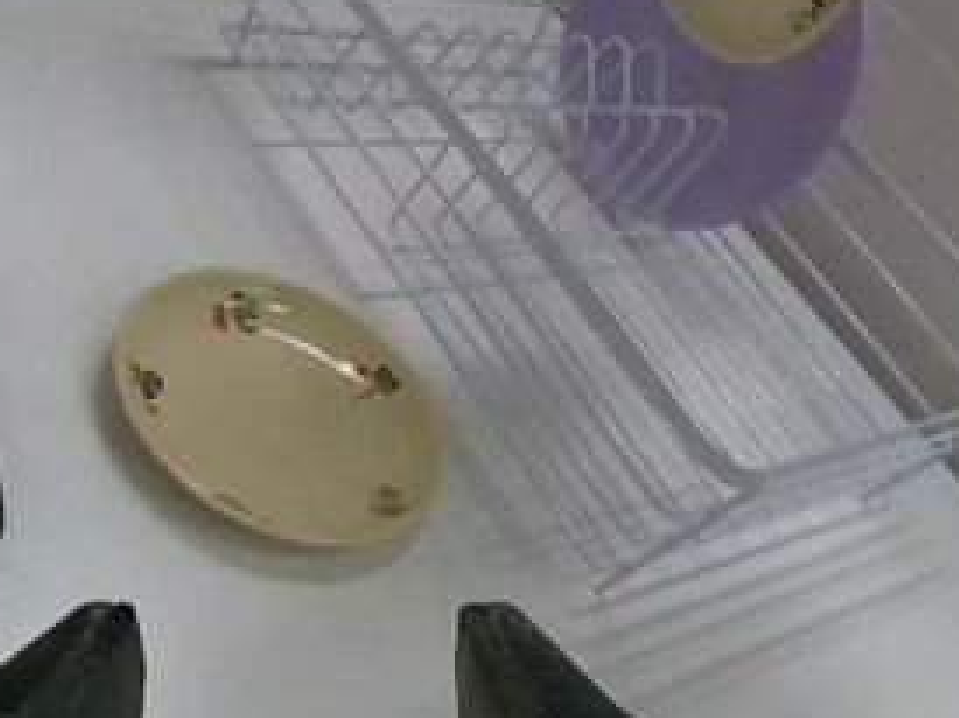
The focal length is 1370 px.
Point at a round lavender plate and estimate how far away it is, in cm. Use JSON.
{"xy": [736, 138], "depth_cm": 76.6}
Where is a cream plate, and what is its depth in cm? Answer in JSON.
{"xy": [260, 394], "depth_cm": 59.3}
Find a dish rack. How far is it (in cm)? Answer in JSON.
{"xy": [862, 313], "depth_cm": 90.2}
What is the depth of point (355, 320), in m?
0.632
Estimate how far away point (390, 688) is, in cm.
52.8
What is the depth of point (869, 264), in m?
0.897
